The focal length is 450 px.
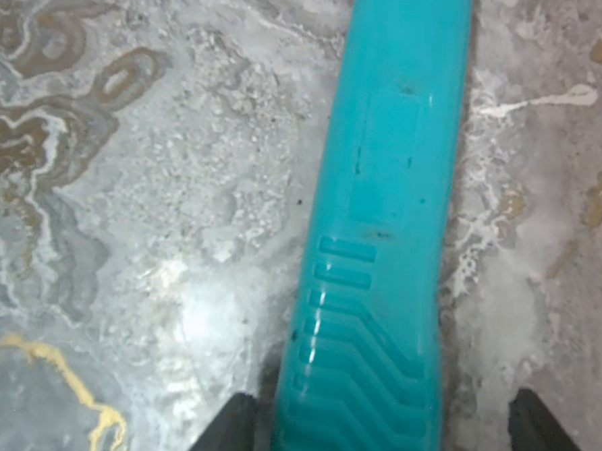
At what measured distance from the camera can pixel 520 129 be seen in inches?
3.87

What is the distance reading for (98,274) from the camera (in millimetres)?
117

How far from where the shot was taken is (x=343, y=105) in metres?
0.094

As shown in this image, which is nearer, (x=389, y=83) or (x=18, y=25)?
(x=389, y=83)

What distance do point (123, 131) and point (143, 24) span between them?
0.025 metres

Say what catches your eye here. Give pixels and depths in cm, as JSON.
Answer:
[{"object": "teal tool handle", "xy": [393, 154], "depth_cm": 9.1}]

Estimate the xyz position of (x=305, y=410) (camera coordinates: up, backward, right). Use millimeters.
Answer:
(-33, -95, 2)

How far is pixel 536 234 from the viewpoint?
0.325ft

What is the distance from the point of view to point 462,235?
0.102m

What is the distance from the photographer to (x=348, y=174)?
9.2 centimetres

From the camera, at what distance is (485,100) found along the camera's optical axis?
9.9 cm

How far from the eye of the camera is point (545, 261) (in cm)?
9.9

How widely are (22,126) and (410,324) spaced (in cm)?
10.0

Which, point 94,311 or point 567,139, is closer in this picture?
point 567,139

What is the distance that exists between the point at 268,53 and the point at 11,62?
6.2 cm

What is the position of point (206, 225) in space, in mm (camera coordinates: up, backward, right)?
(1, -112, -21)

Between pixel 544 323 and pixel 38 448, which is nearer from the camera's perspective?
pixel 544 323

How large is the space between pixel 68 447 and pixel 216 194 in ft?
0.204
